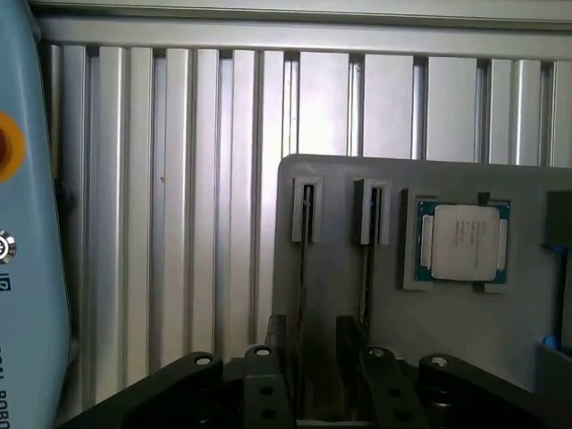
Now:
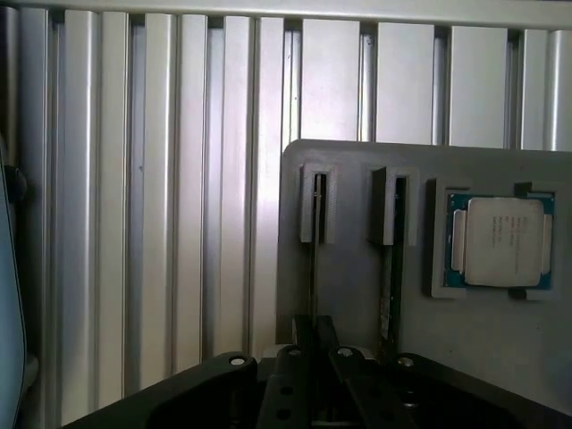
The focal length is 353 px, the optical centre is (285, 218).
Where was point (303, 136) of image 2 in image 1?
[300, 150]
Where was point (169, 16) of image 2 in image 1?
[186, 50]
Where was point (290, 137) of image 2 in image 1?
[289, 150]
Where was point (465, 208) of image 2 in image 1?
[432, 214]
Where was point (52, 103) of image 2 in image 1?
[89, 123]
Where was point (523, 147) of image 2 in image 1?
[488, 161]
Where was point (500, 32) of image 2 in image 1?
[470, 62]
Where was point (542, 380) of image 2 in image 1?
[499, 358]
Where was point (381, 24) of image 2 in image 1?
[367, 56]
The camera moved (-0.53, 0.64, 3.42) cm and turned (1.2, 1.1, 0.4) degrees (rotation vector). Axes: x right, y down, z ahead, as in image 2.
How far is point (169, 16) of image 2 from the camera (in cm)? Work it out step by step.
In image 1: (186, 50)
Lens distortion: small
Without the rotation = (186, 50) rotated by (-1.2, -1.1, -0.4) degrees = (179, 59)
Disparity in y = 59 - 16 = 43 px
Pixels from centre = 59 - 218 = -159 px
Depth = (focal length * move down - pixels from centre * move ahead) / disparity = (353 * 0.64 - (-159) * 3.42) / 43 = (225.92 - (-543.78)) / 43 = 769.7 / 43 = 17.9 cm
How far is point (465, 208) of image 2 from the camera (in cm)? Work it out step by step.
In image 1: (432, 214)
Lens distortion: small
Without the rotation = (432, 214) rotated by (-1.2, -1.1, -0.4) degrees = (424, 220)
Disparity in x = 424 - 465 = -41 px
Pixels from centre = 424 - 285 = 139 px
Depth = (focal length * move right - pixels from centre * move ahead) / disparity = (353 * (-0.53) - 139 * 3.42) / (-41) = (-187.09 - 475.38) / (-41) = -662.47 / (-41) = 16.2 cm
